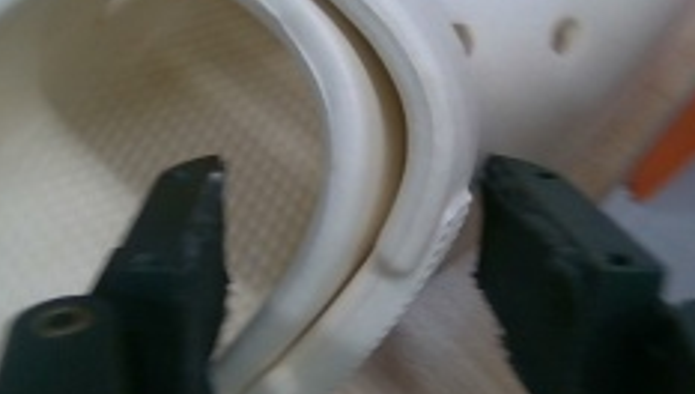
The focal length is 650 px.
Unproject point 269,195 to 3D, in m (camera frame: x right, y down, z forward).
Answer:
(-0.020, -0.001, 0.168)

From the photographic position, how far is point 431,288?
0.17 metres

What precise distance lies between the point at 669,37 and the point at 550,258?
136 millimetres

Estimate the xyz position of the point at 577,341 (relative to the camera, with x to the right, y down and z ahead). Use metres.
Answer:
(0.026, 0.016, 0.077)

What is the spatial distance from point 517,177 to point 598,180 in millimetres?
86

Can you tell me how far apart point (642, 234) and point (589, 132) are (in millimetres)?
29

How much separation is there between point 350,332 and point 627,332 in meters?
0.04

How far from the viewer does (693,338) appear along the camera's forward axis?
70mm

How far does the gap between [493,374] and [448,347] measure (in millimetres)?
12

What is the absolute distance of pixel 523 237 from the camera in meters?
0.09

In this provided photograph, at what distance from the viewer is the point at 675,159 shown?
15.4 cm

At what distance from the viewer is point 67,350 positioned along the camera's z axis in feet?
0.21

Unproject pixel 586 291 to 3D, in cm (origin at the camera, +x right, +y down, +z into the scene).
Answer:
(2.7, 1.1, 7.6)

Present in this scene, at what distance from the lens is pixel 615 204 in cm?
16.8

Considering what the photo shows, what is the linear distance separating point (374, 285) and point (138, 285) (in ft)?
0.11

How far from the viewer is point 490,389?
160mm

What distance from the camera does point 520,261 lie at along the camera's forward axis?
9.0 centimetres

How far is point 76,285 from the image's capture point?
15.8 centimetres
